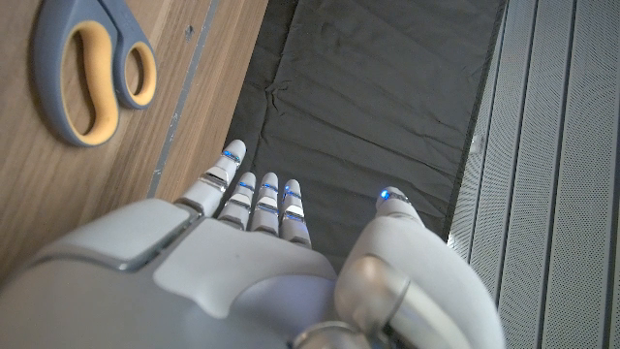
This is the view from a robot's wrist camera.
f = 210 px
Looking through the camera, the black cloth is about 28.7 inches away.
